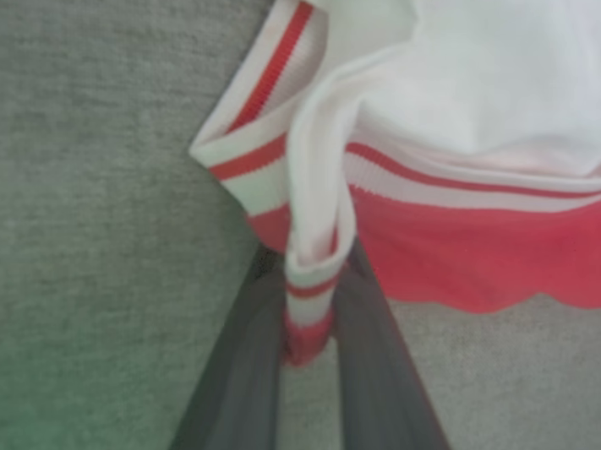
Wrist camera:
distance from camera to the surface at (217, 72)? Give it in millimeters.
83 mm.
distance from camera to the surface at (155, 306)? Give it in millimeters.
89 mm.
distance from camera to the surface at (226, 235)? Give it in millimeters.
91 mm.
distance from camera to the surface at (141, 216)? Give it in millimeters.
84 mm.
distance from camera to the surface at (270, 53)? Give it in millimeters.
82 mm.
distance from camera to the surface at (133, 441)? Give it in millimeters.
94 mm.
